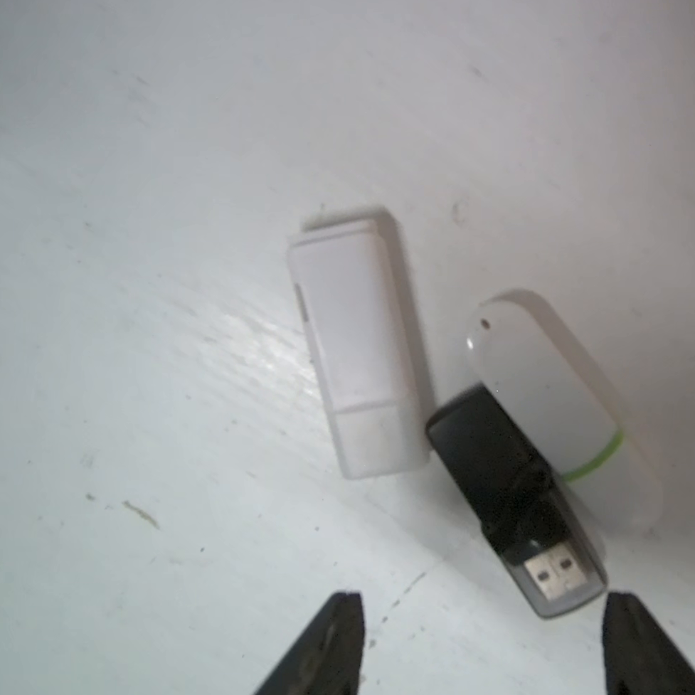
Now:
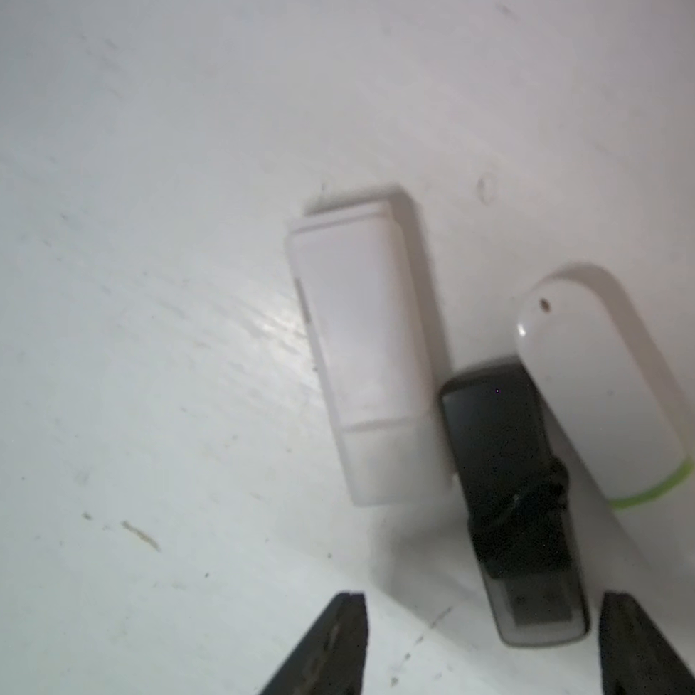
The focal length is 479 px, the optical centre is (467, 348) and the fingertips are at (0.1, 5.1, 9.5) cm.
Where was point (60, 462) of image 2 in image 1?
[67, 446]
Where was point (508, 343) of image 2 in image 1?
[464, 354]
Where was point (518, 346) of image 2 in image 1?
[469, 357]
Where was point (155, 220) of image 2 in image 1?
[170, 231]
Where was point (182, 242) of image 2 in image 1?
[194, 250]
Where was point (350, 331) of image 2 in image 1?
[342, 329]
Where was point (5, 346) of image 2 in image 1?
[20, 339]
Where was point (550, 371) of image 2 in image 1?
[497, 376]
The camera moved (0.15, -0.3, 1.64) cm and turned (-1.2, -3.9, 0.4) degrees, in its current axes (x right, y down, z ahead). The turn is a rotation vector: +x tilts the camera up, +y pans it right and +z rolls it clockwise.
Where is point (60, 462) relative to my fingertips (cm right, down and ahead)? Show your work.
Same point in image 1: (67, 446)
Lens distortion: small
Corrected for the turn = (67, 446) rotated by (1.2, 3.9, -0.4) degrees = (121, 433)
Shift in x = 121 - 60 = 61 px
Pixels from centre = 121 - 467 = -346 px
Depth = (focal length × move right - pixels from centre × move ahead) / shift = (479 × 0.15 - (-346) × 1.64) / 61 = (71.85 - (-567.44)) / 61 = 639.29 / 61 = 10.5 cm
Right of the camera ≈ -8.9 cm
Down from the camera ≈ 2.3 cm
From the fingertips = (right, down, depth) - fingertips = (-8.9, 2.3, 10.5) - (0.1, 5.1, 9.5) = (-9.0, -2.8, 1.0) cm
Between the fingers? no
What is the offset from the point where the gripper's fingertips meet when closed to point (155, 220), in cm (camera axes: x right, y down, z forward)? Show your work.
Same point in image 1: (170, 231)
Lens distortion: small
Corrected for the turn = (170, 231) rotated by (1.2, 3.9, -0.4) degrees = (211, 227)
Shift in x = 211 - 155 = 56 px
Pixels from centre = 211 - 467 = -256 px
Depth = (focal length × move right - pixels from centre × move ahead) / shift = (479 × 0.15 - (-256) × 1.64) / 56 = (71.85 - (-419.84)) / 56 = 491.69 / 56 = 8.8 cm
Right of the camera ≈ -5.7 cm
Down from the camera ≈ -2.2 cm
From the fingertips = (right, down, depth) - fingertips = (-5.7, -2.2, 8.8) - (0.1, 5.1, 9.5) = (-5.8, -7.3, -0.7) cm
Between the fingers? no
